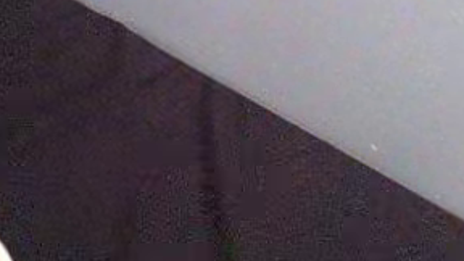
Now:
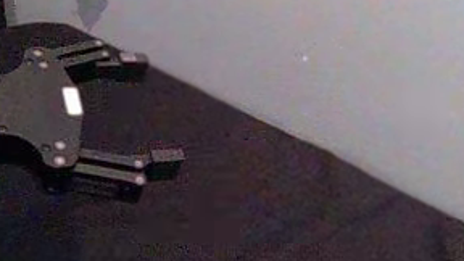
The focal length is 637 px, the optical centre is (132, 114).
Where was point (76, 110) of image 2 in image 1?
out of view
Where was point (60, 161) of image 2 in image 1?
out of view
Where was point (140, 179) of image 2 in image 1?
out of view
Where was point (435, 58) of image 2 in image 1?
out of view
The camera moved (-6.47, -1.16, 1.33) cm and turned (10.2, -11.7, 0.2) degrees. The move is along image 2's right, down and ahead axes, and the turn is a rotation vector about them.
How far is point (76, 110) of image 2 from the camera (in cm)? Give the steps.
Match in image 1: out of view, so can't triangulate
Estimated depth ≈ 34.3 cm
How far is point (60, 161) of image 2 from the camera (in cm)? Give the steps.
Match in image 1: out of view, so can't triangulate
Estimated depth ≈ 31.8 cm
